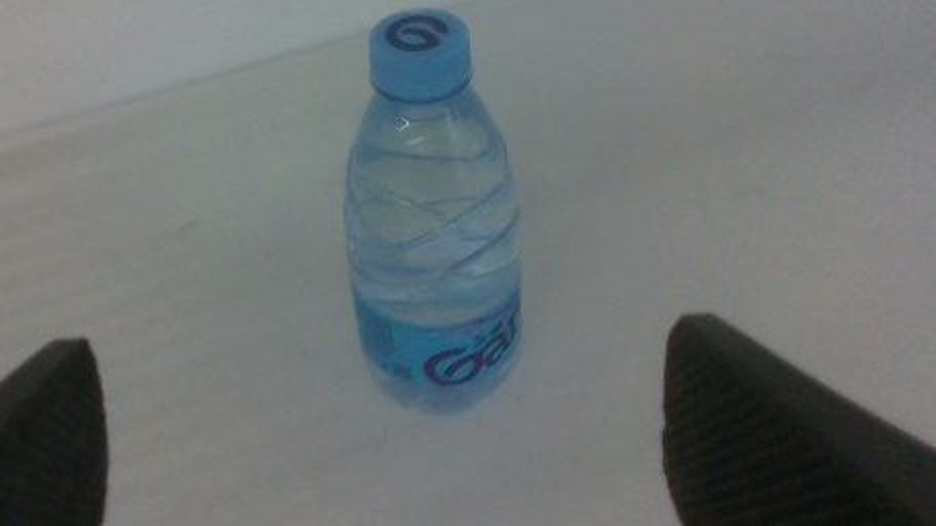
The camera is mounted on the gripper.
1. pointing at the ribbed blue cap: required horizontal and vertical move
Answer in millimeters.
14 right, then 4 up
2. L/R offset to the blue label located at (427,354) from the tips? Answer in millimeters.
21 right
3. Along the gripper's pointing direction, would the ribbed blue cap lie beyond a 390 mm advance? Reply YES or NO.
NO.
4. how much further does the gripper need to advance to be level with the blue label located at (427,354)
Answer in millimeters.
196
